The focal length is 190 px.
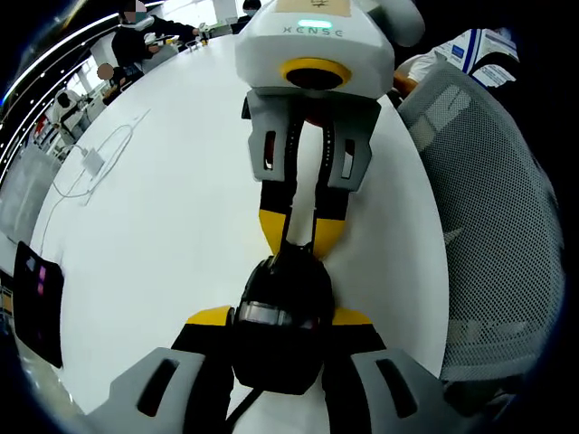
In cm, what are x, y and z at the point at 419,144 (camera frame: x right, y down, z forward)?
(23.3, -13.3, 25.5)

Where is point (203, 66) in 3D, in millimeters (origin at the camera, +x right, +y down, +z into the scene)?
(-317, -591, 505)

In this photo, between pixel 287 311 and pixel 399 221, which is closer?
pixel 287 311

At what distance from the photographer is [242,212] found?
0.199 m

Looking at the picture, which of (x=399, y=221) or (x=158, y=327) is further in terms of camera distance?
(x=399, y=221)

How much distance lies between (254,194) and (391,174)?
17.4cm

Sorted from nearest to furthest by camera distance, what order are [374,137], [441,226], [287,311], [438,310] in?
[287,311] → [438,310] → [441,226] → [374,137]

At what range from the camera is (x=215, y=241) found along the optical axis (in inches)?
7.30

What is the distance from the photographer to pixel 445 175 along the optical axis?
0.664ft

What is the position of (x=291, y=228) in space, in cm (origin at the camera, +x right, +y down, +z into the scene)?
(0.6, 0.8, 19.0)

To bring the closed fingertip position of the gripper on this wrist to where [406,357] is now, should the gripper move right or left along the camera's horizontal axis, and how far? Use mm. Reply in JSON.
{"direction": "right", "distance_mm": 45}

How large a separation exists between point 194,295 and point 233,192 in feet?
0.394

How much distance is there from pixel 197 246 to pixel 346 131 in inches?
6.77

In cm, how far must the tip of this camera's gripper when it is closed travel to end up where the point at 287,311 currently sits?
4.3

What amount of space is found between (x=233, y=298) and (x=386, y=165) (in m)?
0.240

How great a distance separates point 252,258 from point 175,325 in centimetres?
10.8

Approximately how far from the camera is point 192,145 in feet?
0.849

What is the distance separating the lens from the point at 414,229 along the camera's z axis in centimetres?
18.3

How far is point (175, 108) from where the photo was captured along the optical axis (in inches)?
13.17

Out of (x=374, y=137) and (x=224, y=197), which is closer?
(x=224, y=197)

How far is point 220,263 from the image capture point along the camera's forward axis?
175mm

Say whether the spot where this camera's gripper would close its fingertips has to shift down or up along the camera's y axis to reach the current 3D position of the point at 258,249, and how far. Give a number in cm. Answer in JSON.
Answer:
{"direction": "up", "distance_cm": 3.1}

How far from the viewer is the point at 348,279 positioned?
16.6cm

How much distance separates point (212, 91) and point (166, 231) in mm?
355

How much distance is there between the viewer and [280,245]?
159 millimetres

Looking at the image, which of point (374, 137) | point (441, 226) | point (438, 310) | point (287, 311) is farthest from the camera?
point (374, 137)

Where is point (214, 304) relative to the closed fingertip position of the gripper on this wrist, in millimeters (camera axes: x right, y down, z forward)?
(-69, 19, 42)
